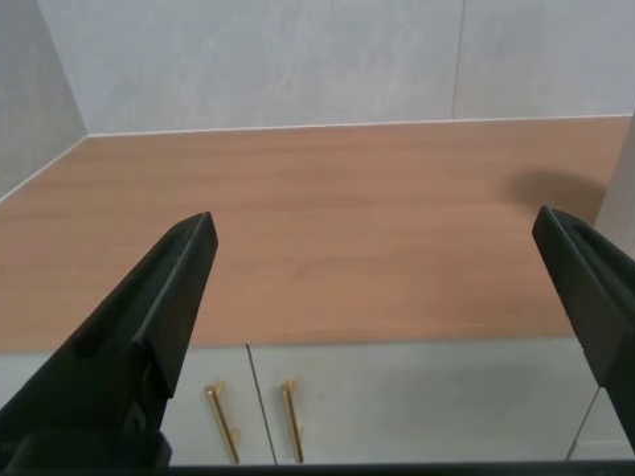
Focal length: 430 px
Tell me how far into the scene pixel (384,343) sits, measured from the camera. In cm, please. Answer in a sentence.
The camera sees pixel (384,343) at a depth of 40.3 centimetres.
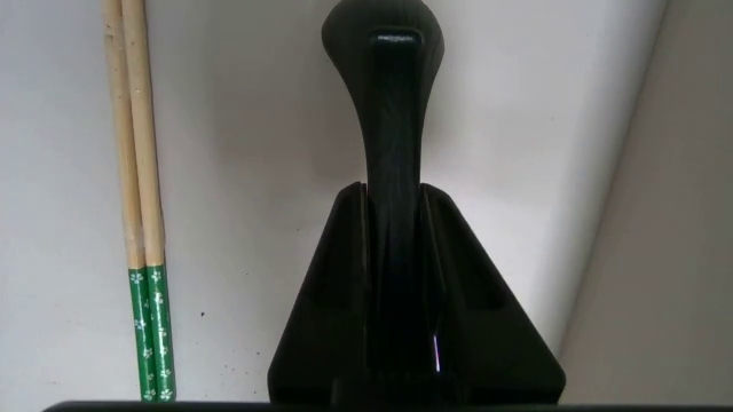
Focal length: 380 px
Tell me how far into the scene pixel (46,394) sits, measured from the camera. In cm, please. Answer in a sentence.
The camera sees pixel (46,394) at a depth of 20.0 centimetres.
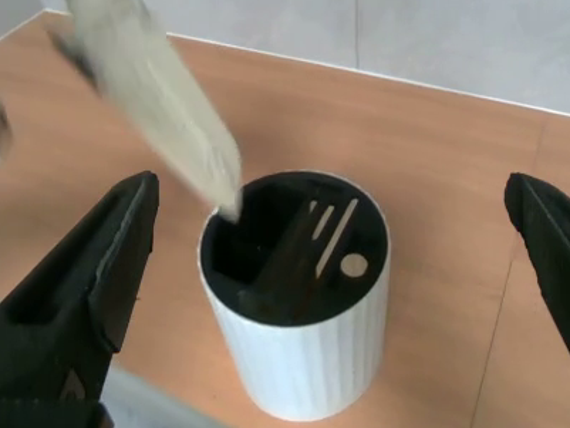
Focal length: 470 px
Tell me how far into the scene pixel (316,81) sits, measured from the camera. In cm, please. Answer in a sentence.
The camera sees pixel (316,81) at a depth of 80.9 centimetres.
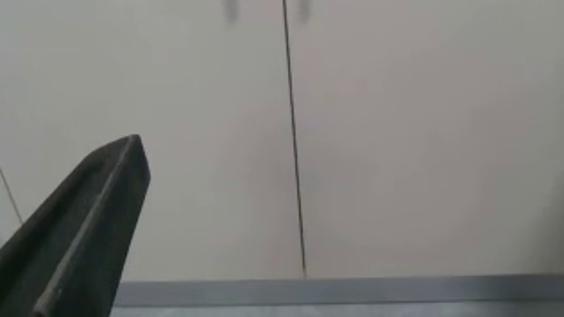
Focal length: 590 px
Tell me how far into the scene pixel (407,11) sits, measured from the camera. In cm, please. Answer in a sentence.
The camera sees pixel (407,11) at a depth of 64.9 centimetres.
